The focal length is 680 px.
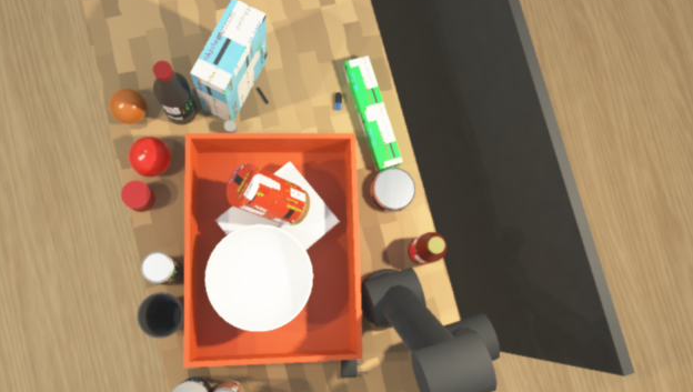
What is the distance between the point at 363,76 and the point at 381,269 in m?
0.38

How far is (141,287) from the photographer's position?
2.17 m

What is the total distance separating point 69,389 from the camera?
2106mm

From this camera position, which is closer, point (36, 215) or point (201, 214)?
point (201, 214)

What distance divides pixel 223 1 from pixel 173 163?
1.130 feet

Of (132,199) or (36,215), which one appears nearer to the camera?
(132,199)

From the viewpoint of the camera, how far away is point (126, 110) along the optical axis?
4.136ft

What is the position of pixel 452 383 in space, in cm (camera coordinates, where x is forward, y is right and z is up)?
(88.7, 13.9, -24.5)

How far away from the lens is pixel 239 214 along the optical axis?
126.1 centimetres

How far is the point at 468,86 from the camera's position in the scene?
152.0 centimetres

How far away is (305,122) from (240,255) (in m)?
0.30

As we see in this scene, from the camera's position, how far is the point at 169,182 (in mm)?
1310

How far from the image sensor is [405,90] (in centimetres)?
204.5

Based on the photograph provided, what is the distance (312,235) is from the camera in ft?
4.16

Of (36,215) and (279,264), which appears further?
(36,215)

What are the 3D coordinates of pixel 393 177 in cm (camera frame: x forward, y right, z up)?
(132.1, 9.2, 3.7)

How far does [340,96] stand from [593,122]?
55.01 inches
